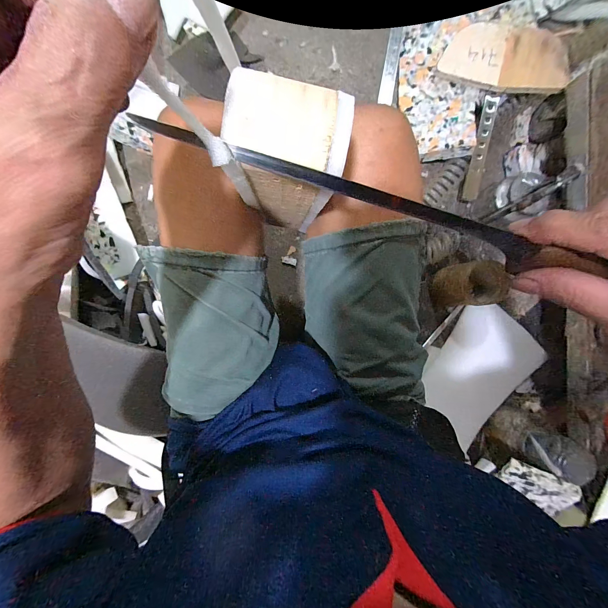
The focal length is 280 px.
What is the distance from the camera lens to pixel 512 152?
663mm

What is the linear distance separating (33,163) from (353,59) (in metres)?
0.835

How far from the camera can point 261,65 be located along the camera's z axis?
0.663 meters

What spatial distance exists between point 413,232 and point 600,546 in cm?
34.7

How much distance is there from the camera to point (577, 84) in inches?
21.89

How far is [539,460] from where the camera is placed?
22.29 inches

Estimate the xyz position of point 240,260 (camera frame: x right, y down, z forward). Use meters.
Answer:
(-0.064, -0.043, 0.282)

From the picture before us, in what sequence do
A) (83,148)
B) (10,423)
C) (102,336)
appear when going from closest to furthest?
(83,148) < (10,423) < (102,336)

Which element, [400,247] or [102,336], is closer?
[400,247]

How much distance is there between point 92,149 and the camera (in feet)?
0.270

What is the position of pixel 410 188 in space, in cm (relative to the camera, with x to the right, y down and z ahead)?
(10.4, -11.3, 27.4)

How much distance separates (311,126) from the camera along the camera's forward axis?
149mm

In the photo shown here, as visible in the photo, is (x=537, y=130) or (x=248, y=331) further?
(x=537, y=130)

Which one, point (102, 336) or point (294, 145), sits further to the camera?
point (102, 336)

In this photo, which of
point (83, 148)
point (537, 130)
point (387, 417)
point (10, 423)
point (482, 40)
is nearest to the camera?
point (83, 148)

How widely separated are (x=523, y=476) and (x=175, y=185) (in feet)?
2.432

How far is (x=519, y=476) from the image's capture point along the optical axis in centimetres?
53.5

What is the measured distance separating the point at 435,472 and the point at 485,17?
0.933 metres

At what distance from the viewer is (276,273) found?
0.671 metres

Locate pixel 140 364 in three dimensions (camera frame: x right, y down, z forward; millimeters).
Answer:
(-240, 90, 412)

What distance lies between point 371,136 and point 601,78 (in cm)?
60.6

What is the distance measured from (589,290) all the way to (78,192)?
0.237 metres

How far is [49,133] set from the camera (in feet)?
0.242
